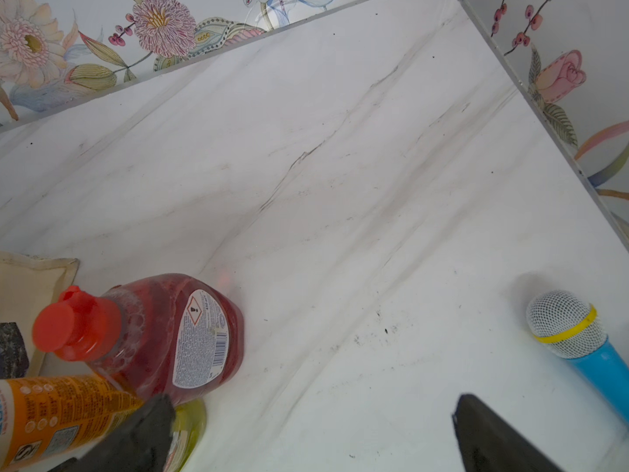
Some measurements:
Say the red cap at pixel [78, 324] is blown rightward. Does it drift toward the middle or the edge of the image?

the middle

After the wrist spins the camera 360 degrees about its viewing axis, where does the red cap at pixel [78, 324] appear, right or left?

left

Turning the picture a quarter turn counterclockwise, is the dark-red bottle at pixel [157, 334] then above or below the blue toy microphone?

below

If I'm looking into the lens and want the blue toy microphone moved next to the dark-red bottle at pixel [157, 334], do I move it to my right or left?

right

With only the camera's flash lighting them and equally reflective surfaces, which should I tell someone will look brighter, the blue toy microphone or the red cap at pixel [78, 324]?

the red cap

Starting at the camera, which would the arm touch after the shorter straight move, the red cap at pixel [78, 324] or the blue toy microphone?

the red cap

